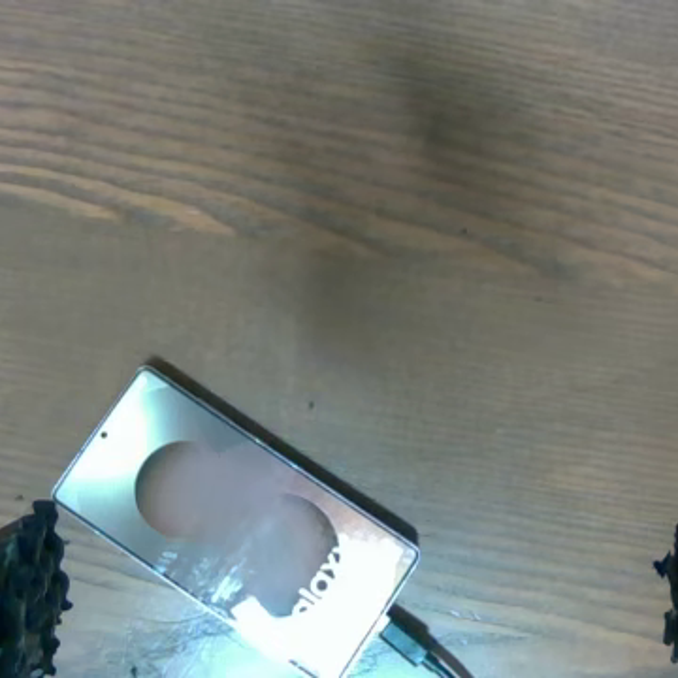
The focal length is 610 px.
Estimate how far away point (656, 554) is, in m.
0.306
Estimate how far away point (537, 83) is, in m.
0.340
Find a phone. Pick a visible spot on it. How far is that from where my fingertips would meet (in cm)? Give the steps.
Where the fingertips would meet: at (376, 556), depth ≈ 9.5 cm
Phone: at (181, 486), depth ≈ 28.9 cm
Forward = object depth − fingertip depth = 28.9 − 9.5 = 19.4 cm
Right of the fingertips ≈ -9.4 cm
Down from the fingertips ≈ 3.6 cm
Distance = √(forward² + right² + down²) = √(19.4² + (-9.4)² + 3.6²) = 21.9 cm
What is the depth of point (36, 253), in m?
0.308
